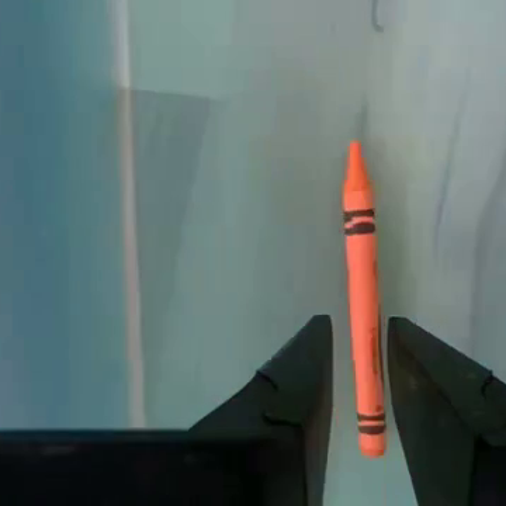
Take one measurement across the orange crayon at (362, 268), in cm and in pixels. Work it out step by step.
Real size ≈ 9.1 cm
Opposite edges: (354, 141), (374, 457)
Size in pixels = √((374 − 354)² + (457 − 141)²) = 317 px
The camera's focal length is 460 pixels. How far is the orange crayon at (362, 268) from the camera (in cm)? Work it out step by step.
Depth = focal length × real size / size in pixels = 460 × 9.1 / 317 = 13.2 cm
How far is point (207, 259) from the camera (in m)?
0.134
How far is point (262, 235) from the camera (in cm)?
13.2
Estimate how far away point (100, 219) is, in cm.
12.9
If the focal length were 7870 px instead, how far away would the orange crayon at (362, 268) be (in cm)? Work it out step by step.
Depth = focal length × real size / size in pixels = 7870 × 9.1 / 317 = 225.9 cm
